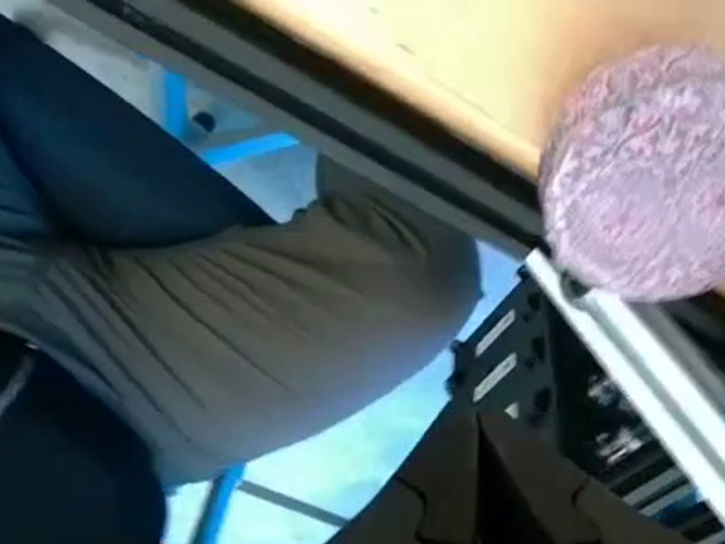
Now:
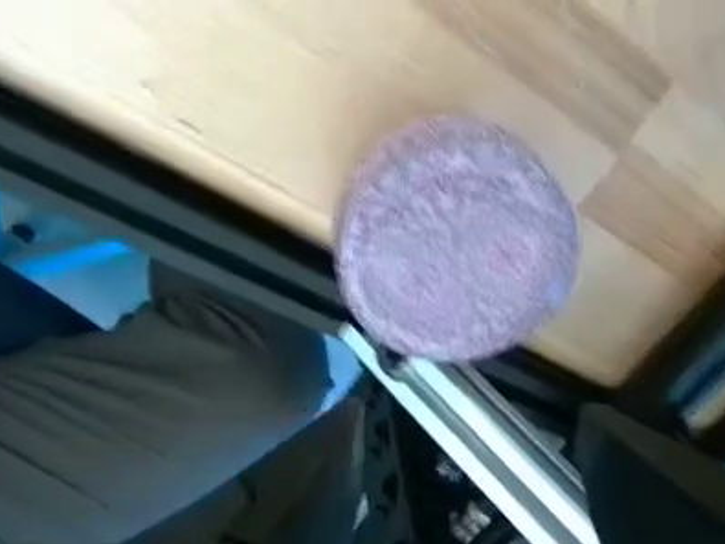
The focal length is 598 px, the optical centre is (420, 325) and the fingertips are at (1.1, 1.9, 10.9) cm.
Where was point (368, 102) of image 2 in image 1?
[588, 27]
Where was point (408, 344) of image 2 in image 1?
[601, 280]
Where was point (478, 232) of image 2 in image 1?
[694, 177]
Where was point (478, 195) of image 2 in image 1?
[702, 139]
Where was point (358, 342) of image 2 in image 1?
[542, 268]
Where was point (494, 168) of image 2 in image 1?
out of view
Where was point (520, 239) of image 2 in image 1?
out of view
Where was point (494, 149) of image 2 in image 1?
out of view
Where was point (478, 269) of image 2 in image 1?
[686, 214]
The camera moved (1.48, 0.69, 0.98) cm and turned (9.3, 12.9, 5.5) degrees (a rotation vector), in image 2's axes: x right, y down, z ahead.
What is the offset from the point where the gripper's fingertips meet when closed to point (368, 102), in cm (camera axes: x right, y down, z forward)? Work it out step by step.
In image 1: (588, 27)
Lens distortion: small
Without the rotation = (588, 27) rotated by (-9.3, -12.9, -5.5) degrees = (421, 140)
Parallax in x = 421 - 368 = 53 px
Pixels from centre = 421 - 420 = 1 px
Depth = (focal length · move right - pixels from centre · move ahead) / parallax = (598 · 1.48 - 1 · 0.98) / 53 = (885.04 - 0.98) / 53 = 884.06 / 53 = 16.7 cm
Right of the camera = (x - centre x) · depth / focal length = (368 - 420) · 16.7 / 598 = -1.5 cm
Down from the camera = (y - centre y) · depth / focal length = (102 - 325) · 16.7 / 598 = -6.2 cm
Offset = (right, down, depth) - fingertips = (-1.5, -6.2, 16.7) - (1.1, 1.9, 10.9) = (-2.6, -8.1, 5.8) cm
Between the fingers? no
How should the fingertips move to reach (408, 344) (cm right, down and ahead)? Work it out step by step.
In image 1: (601, 280)
Lens distortion: small
Without the rotation = (601, 280) rotated by (-9.3, -12.9, -5.5) degrees = (461, 367)
Parallax in x = 461 - 408 = 53 px
Pixels from centre = 461 - 420 = 41 px
Depth = (focal length · move right - pixels from centre · move ahead) / parallax = (598 · 1.48 - 41 · 0.98) / 53 = (885.04 - 40.18) / 53 = 844.86 / 53 = 15.9 cm
Right of the camera = (x - centre x) · depth / focal length = (408 - 420) · 15.9 / 598 = -0.3 cm
Down from the camera = (y - centre y) · depth / focal length = (344 - 325) · 15.9 / 598 = 0.5 cm
Offset = (right, down, depth) - fingertips = (-0.3, 0.5, 15.9) - (1.1, 1.9, 10.9) = (-1.4, -1.4, 5.0) cm
Between the fingers? no
